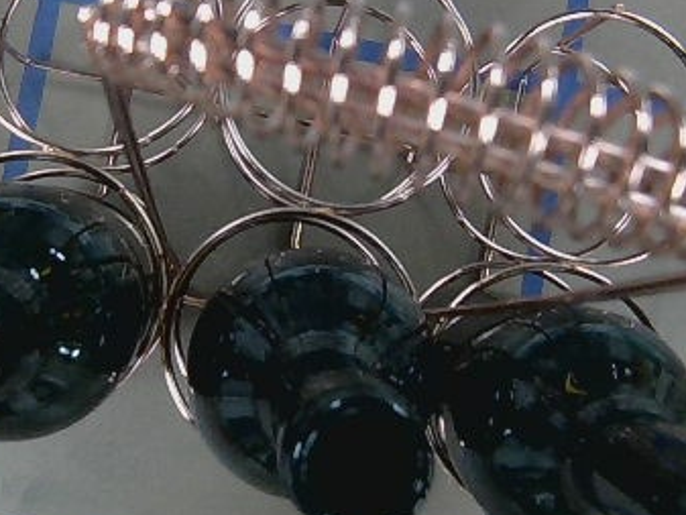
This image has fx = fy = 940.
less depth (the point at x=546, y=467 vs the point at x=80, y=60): point at x=546, y=467
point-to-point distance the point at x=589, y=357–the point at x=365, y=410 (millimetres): 104
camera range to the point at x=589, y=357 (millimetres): 254
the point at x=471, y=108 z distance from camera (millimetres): 97
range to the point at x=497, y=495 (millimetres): 264
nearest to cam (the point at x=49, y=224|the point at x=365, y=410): point at x=365, y=410
